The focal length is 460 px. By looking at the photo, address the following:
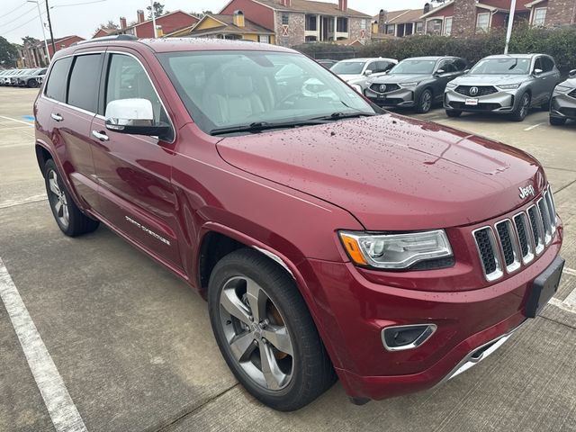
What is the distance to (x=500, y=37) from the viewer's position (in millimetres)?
19531

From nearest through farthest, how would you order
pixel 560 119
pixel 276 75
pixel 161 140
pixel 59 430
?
pixel 59 430 < pixel 161 140 < pixel 276 75 < pixel 560 119

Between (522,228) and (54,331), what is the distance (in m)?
2.83

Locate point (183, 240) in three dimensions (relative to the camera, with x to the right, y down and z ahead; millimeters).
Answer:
(-593, 140, 2605)

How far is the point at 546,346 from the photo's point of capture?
9.05ft

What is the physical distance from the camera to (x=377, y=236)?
1770 millimetres

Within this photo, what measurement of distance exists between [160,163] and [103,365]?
1217 mm

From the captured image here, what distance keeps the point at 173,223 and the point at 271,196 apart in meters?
0.90

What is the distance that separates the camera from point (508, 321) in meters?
1.96

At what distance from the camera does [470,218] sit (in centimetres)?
183

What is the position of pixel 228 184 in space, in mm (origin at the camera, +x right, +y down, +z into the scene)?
(-286, -148, 2201)

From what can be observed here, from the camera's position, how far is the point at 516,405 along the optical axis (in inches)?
91.0

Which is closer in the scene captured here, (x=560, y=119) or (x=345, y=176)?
(x=345, y=176)

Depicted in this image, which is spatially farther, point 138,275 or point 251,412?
point 138,275

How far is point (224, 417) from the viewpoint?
228 centimetres

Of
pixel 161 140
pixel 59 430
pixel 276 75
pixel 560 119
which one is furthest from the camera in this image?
pixel 560 119

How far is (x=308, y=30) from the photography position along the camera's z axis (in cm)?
5366

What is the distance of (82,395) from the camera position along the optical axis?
95.7 inches

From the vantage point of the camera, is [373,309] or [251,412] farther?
[251,412]

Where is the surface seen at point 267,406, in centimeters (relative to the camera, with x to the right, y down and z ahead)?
(-10, 96, 232)

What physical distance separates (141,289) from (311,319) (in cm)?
199

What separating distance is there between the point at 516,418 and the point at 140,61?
2.91 meters

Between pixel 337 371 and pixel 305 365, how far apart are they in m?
0.15
